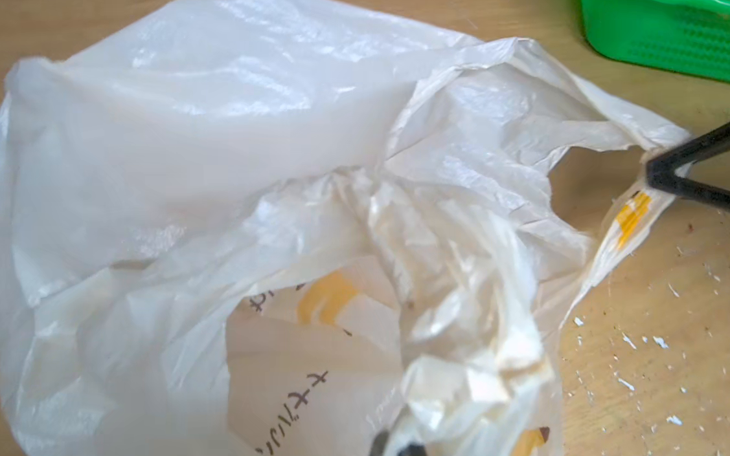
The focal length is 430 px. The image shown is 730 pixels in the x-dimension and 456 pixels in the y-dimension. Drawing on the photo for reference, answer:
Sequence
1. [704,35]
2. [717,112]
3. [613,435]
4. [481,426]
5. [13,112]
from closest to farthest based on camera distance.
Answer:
[481,426], [13,112], [613,435], [704,35], [717,112]

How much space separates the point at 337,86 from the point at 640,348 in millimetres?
270

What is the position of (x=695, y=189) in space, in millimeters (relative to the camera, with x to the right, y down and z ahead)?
(180, -20, 226)

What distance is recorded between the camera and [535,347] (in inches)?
3.80

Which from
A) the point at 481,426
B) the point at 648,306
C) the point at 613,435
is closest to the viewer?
the point at 481,426

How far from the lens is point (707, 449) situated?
0.904 ft

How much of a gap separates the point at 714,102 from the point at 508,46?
0.314 metres

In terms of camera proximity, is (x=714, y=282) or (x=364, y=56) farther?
(x=714, y=282)

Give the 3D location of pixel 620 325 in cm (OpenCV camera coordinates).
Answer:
(18.5, 6.6, 30.9)

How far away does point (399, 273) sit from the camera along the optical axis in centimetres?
11.0

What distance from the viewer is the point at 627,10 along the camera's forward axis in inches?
15.12

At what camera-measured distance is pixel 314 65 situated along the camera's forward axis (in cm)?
26.8

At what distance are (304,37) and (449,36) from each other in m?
0.093

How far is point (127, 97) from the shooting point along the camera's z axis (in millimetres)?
253

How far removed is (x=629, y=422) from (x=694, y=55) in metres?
0.348

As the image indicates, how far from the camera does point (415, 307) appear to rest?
103 mm

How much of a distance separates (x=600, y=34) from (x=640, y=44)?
0.040 meters

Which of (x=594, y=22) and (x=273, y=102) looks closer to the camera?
(x=273, y=102)

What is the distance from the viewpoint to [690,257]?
0.339m

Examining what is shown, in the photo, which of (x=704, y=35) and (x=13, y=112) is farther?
(x=704, y=35)

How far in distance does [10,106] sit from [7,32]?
0.229m

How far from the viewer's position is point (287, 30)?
0.863ft

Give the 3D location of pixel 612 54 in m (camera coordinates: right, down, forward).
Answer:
(0.260, -0.170, 0.434)
